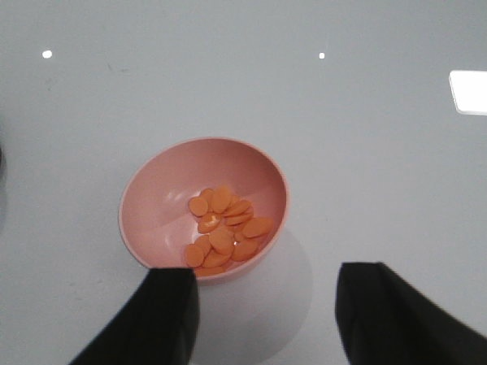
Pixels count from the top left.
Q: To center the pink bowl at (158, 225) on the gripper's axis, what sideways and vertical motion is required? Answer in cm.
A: left by 9.2 and down by 8.5
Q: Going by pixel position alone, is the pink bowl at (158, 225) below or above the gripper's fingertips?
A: above
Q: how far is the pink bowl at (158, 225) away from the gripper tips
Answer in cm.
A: 25.1
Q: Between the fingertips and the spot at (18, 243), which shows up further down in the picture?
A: the fingertips
